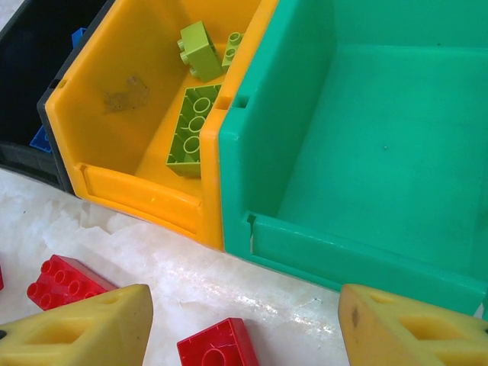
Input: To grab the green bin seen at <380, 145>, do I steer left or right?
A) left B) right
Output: B)
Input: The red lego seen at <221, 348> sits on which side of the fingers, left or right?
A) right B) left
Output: B)
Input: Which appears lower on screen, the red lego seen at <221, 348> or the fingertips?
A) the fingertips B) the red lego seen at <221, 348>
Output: B)
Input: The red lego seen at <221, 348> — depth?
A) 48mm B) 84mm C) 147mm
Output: C)
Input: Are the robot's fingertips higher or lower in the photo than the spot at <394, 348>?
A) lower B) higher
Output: B)
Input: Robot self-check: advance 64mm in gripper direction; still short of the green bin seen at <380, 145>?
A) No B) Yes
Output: B)
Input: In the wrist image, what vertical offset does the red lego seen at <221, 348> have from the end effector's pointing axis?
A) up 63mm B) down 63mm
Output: B)
